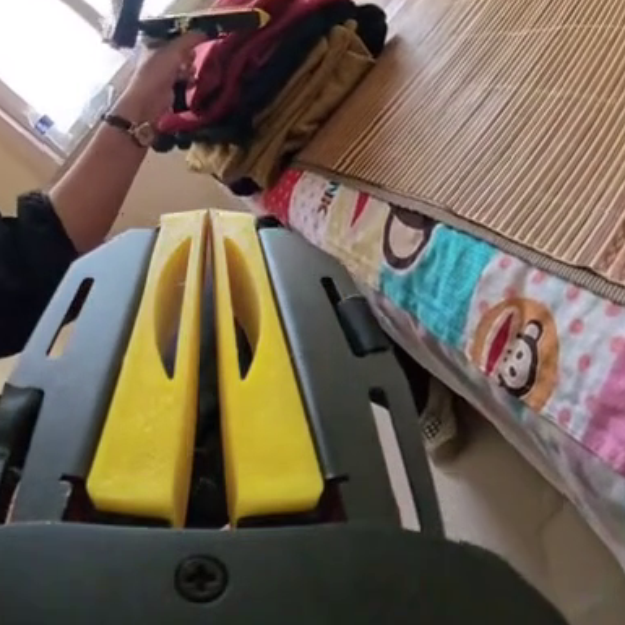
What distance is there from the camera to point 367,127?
0.562m

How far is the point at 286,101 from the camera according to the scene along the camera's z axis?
629 mm

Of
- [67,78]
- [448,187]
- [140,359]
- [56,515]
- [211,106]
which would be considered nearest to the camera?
[56,515]

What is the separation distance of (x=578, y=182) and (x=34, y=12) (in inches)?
83.44

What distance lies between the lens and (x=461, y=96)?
448 mm

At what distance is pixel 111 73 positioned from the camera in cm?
162.2

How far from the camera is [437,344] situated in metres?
0.380

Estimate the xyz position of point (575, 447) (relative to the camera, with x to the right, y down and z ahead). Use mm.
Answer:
(160, 84, 254)

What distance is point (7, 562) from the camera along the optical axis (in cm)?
4.3

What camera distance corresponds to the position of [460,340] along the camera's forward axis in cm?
34.2

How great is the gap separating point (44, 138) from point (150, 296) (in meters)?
1.954

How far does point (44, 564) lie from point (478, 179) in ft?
1.283

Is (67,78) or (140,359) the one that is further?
(67,78)

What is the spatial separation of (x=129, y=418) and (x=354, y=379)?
0.129 feet

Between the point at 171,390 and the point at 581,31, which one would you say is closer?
the point at 171,390

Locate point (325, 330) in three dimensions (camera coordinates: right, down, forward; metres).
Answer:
(0.003, 0.003, 0.089)

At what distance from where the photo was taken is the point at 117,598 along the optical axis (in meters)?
0.045

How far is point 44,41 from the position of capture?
147.0 centimetres

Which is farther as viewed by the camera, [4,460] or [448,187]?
[448,187]

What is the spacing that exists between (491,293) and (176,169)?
1.566m

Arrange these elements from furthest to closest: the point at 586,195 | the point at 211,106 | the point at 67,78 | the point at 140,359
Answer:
the point at 67,78 > the point at 211,106 > the point at 586,195 > the point at 140,359

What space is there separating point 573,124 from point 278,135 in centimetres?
43.4

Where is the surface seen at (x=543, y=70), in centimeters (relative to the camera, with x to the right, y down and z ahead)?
(23.0, -21.0, 36.8)
